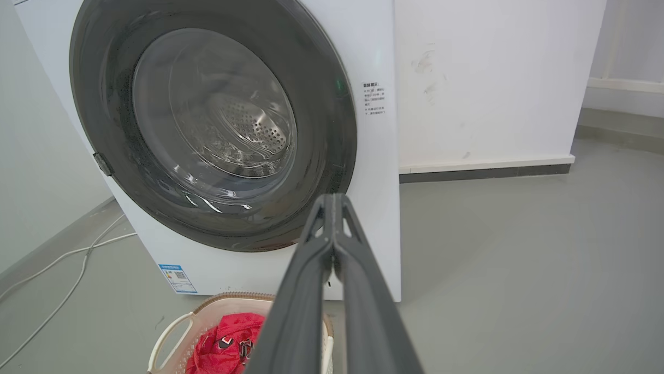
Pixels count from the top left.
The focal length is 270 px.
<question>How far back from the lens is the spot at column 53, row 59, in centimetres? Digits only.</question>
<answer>43.5</answer>
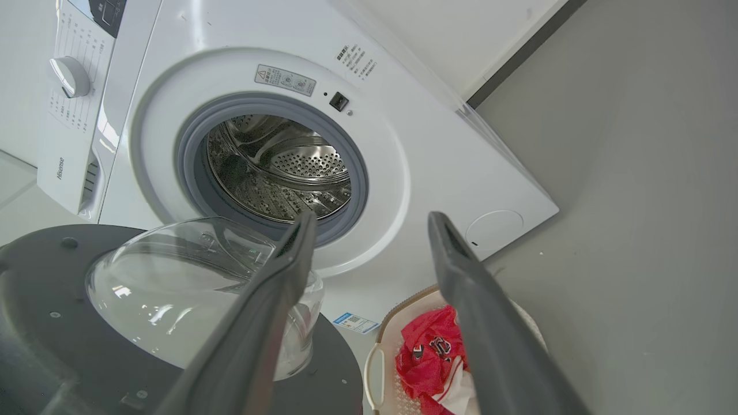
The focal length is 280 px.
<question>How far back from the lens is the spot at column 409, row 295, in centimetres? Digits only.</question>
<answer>71.5</answer>
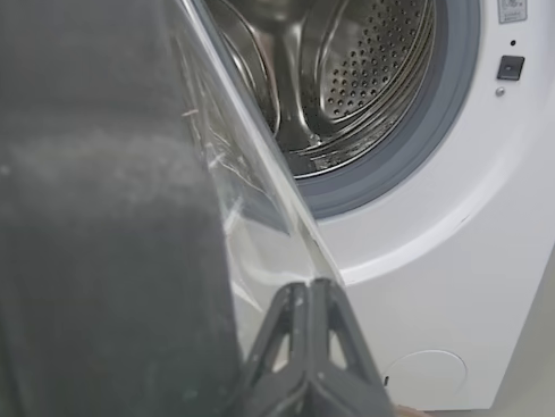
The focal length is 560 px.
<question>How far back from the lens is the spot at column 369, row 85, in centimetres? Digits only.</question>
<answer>91.3</answer>
